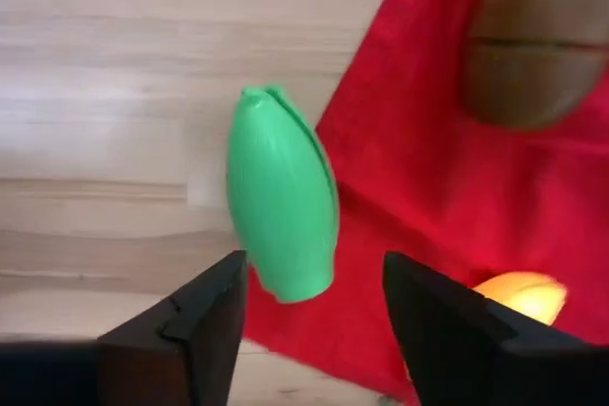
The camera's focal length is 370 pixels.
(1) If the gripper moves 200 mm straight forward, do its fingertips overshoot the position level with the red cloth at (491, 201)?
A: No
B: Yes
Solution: B
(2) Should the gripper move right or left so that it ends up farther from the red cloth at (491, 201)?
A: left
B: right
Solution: A
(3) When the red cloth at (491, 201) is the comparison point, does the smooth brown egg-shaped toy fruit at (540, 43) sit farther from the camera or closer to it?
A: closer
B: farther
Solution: A
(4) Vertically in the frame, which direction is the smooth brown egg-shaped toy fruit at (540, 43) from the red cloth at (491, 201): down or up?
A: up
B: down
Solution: A
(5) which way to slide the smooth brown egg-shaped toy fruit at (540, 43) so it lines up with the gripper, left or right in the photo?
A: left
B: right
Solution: A
